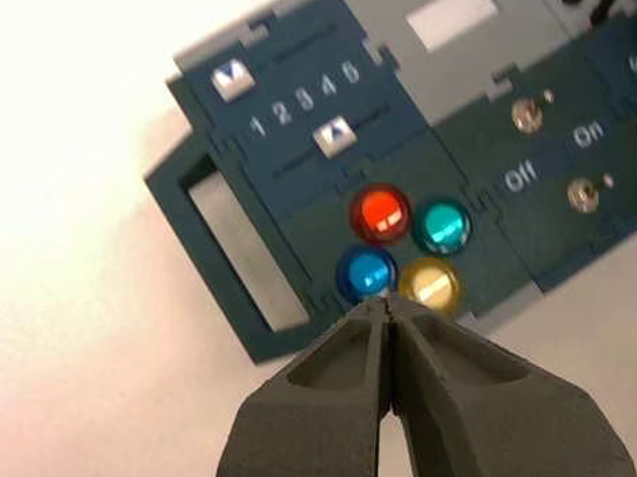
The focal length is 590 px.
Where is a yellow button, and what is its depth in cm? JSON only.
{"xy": [430, 282], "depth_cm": 30.4}
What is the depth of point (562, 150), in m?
0.33
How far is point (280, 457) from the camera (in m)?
0.07
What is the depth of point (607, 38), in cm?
33.7
